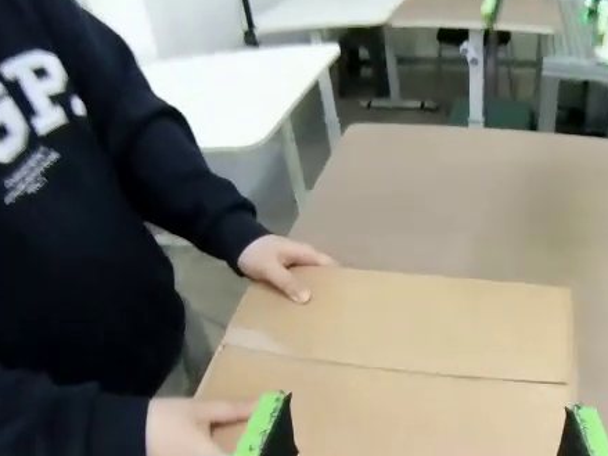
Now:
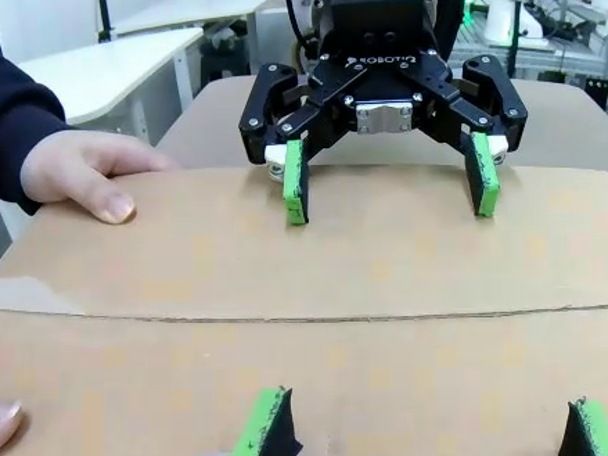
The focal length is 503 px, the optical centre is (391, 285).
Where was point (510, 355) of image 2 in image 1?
[466, 402]
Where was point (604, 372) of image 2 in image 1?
[501, 415]
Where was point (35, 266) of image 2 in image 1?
[264, 327]
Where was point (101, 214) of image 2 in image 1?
[292, 297]
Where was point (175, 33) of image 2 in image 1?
[317, 51]
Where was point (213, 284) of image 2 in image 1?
[355, 352]
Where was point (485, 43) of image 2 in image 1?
[594, 59]
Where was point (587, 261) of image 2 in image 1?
[522, 359]
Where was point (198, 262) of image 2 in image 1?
[348, 339]
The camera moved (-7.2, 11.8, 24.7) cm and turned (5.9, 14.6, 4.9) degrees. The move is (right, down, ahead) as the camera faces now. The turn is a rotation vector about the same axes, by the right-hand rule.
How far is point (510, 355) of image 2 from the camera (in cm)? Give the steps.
In image 1: (466, 402)
Lens distortion: small
Corrected for the turn = (466, 402) rotated by (-5.9, -14.6, -4.9) degrees = (350, 456)
Disparity in x = 350 - 510 = -160 px
Pixels from centre = 350 - 391 = -41 px
Depth = (focal length × move right - pixels from centre × move ahead) / disparity = (503 × (-7.2) - (-41) × 24.7) / (-160) = (-3621.6 - (-1012.7)) / (-160) = -2608.9 / (-160) = 16.3 cm
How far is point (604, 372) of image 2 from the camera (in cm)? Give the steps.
In image 1: (501, 415)
Lens distortion: too large to triangulate
Depth ≈ 15.7 cm
